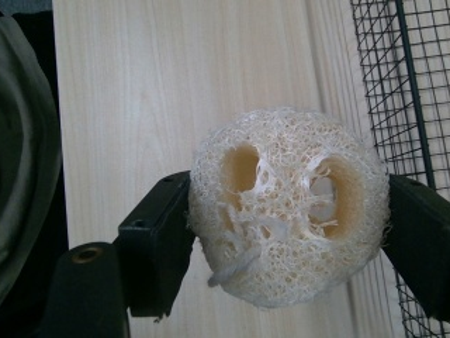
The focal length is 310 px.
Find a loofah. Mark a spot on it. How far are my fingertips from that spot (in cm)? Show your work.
Where the fingertips would meet: at (281, 186), depth ≈ 11.2 cm
Loofah: at (288, 211), depth ≈ 8.1 cm
Ahead = object depth - fingertip depth = 8.1 - 11.2 = -3.1 cm
Right of the fingertips ≈ 0.0 cm
Down from the fingertips ≈ 0.5 cm
Straight-line distance = sqrt(ahead^2 + right^2 + down^2) = sqrt((-3.1)^2 + 0.0^2 + 0.5^2) = 3.1 cm
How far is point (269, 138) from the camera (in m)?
0.084
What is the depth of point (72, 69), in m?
0.250
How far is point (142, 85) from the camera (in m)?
0.247
